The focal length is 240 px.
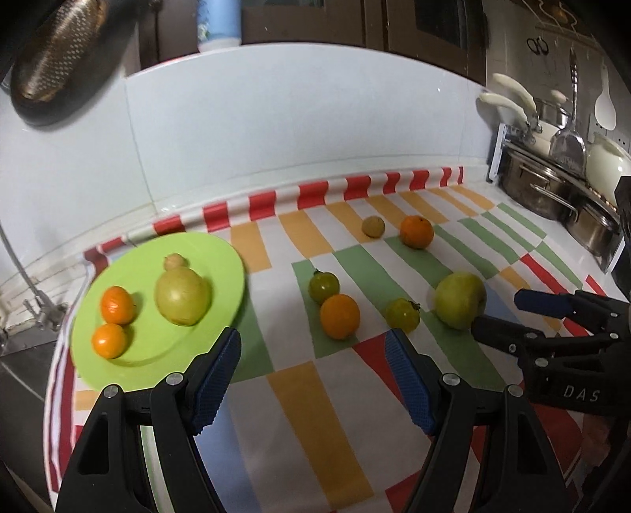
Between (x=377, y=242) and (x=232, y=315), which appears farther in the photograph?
(x=377, y=242)

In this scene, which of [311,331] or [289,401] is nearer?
[289,401]

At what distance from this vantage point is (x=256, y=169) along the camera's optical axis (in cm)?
31.3

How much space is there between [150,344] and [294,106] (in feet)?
1.071

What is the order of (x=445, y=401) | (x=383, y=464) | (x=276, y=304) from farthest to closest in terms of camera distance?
(x=276, y=304) → (x=383, y=464) → (x=445, y=401)

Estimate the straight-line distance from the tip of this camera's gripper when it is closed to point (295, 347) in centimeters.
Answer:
6.1

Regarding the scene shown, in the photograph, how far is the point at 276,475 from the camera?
4.27 inches

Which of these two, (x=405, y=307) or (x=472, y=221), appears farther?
(x=472, y=221)

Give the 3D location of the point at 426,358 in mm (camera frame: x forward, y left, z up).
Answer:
(86, -46, -36)

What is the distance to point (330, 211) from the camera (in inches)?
13.58

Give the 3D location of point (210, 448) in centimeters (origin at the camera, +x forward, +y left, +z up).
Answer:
(11.8, 6.9, -12.1)

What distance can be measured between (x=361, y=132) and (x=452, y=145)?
0.778 ft

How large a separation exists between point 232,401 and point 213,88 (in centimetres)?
33.0

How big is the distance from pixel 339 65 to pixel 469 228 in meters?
0.305

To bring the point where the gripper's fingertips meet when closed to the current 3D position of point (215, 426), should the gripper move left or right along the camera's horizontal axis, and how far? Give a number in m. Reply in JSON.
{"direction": "left", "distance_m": 0.067}

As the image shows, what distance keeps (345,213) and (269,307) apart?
189 mm

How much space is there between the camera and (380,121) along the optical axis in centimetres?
32.7

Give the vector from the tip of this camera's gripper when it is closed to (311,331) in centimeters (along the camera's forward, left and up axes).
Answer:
(6.4, 0.1, -1.7)

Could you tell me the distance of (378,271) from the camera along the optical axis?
24.7cm

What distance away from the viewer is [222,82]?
0.217 metres

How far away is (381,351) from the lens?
17.8 cm

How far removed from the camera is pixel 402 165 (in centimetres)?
38.5

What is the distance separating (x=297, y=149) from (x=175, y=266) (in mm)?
225

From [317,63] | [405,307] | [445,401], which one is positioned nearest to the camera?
[445,401]

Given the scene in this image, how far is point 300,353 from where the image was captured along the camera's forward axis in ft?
0.587

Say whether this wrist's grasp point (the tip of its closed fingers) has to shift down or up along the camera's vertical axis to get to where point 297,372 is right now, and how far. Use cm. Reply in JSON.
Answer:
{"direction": "down", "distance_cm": 4.2}

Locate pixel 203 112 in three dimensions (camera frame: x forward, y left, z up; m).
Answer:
(0.234, 0.137, 0.195)
